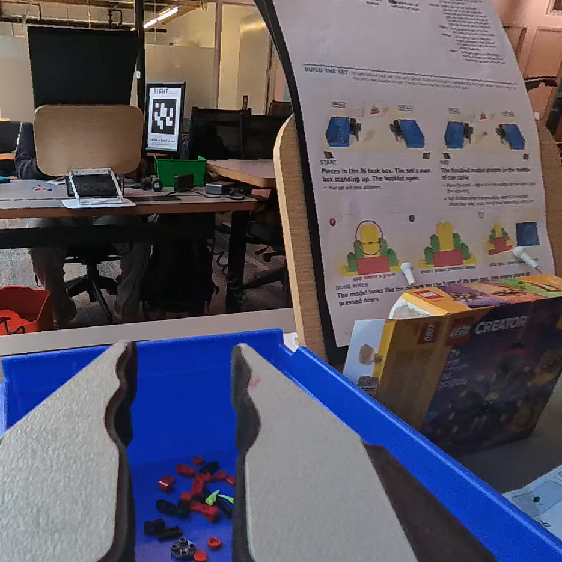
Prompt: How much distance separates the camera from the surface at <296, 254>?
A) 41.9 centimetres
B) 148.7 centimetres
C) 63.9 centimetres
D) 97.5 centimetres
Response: A) 41.9 centimetres

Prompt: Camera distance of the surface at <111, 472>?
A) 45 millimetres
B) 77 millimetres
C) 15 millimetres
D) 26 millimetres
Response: B) 77 millimetres

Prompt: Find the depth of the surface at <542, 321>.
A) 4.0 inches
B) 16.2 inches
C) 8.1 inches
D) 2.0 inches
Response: B) 16.2 inches

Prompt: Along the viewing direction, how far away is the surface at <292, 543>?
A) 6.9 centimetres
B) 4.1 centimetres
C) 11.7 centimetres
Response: A) 6.9 centimetres

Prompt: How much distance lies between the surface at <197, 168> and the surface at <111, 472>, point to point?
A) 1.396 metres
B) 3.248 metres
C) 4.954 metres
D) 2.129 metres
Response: D) 2.129 metres

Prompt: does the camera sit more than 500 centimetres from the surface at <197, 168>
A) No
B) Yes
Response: A) No

